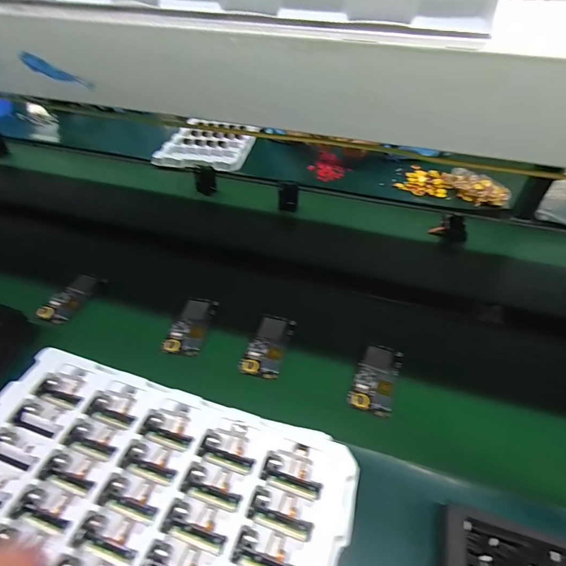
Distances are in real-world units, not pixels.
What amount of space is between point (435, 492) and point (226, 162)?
880 mm

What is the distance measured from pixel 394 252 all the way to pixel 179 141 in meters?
0.734

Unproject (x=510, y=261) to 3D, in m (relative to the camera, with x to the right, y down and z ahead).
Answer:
(0.539, -0.052, 0.861)

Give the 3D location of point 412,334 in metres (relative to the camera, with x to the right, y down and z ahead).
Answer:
(0.237, 0.094, 0.669)

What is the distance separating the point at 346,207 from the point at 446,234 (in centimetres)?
25.4

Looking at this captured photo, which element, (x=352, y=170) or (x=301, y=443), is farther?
(x=352, y=170)

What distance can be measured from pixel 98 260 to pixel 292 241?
537mm

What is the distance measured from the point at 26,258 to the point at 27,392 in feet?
2.348

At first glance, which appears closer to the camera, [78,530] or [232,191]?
[78,530]

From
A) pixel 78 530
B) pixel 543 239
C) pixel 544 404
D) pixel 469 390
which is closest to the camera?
pixel 78 530

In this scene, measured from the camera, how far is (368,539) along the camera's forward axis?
0.413 m

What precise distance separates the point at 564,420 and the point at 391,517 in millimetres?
306

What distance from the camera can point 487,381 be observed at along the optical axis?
602 millimetres

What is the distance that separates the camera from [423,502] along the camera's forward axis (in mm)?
426

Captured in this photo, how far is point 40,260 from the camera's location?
1.080m

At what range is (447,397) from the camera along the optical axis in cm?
62.3

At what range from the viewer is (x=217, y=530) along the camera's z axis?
0.367m

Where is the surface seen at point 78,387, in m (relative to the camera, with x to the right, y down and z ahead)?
(-0.264, 0.134, 0.475)

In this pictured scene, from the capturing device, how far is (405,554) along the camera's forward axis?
403 millimetres

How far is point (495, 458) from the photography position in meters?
0.567

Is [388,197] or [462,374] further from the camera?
[388,197]

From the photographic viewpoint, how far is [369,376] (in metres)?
0.576

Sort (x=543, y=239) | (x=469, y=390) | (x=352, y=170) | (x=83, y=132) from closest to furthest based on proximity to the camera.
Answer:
1. (x=469, y=390)
2. (x=543, y=239)
3. (x=352, y=170)
4. (x=83, y=132)
